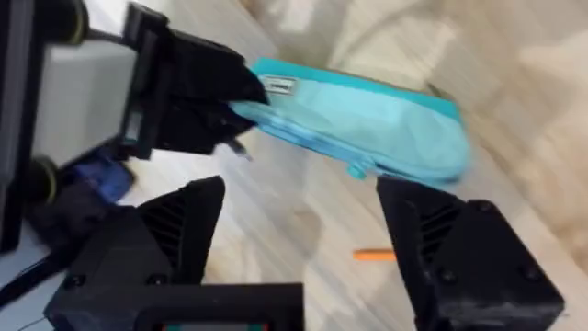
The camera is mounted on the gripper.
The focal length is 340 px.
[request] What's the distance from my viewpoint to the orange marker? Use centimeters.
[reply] 39.9 centimetres
